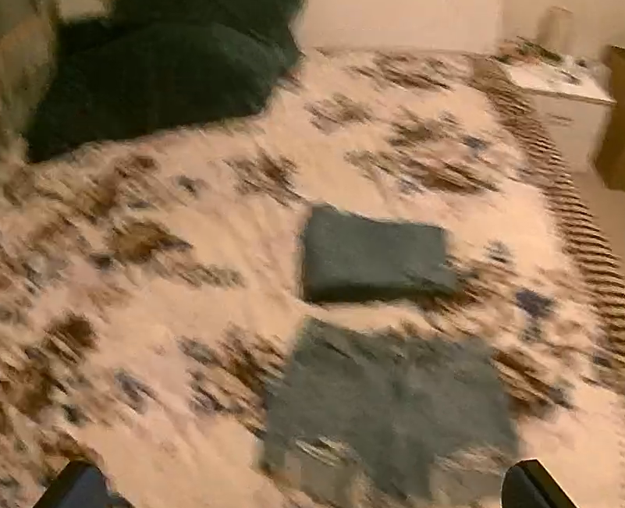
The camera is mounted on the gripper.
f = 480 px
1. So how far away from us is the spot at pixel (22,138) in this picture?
Estimated at 1.467 m.
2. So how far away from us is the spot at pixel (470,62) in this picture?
Estimated at 1.722 m.
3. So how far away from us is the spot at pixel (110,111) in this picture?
Estimated at 1.345 m.
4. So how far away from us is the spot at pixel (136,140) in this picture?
Estimated at 1.370 m.
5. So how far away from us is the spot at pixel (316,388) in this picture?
Estimated at 0.780 m.
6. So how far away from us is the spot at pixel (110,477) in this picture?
Estimated at 0.673 m.
